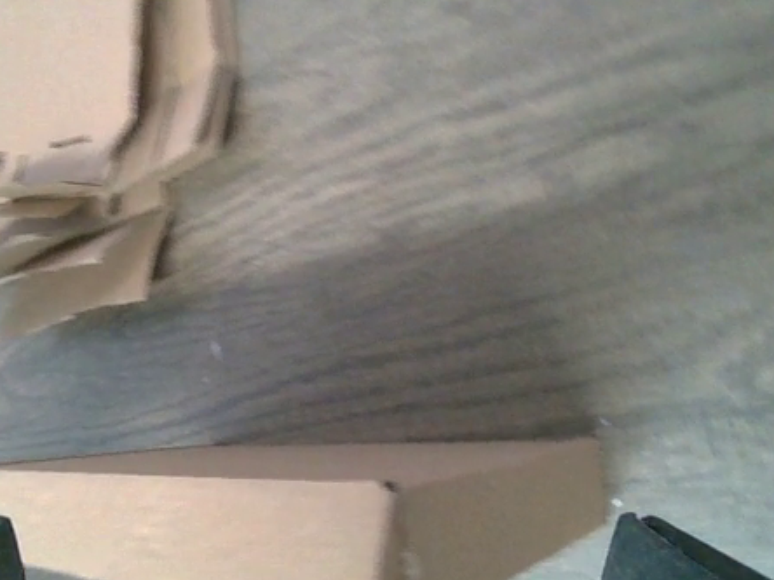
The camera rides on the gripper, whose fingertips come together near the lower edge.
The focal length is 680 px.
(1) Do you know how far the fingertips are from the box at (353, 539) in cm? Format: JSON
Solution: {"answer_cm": 5.1}
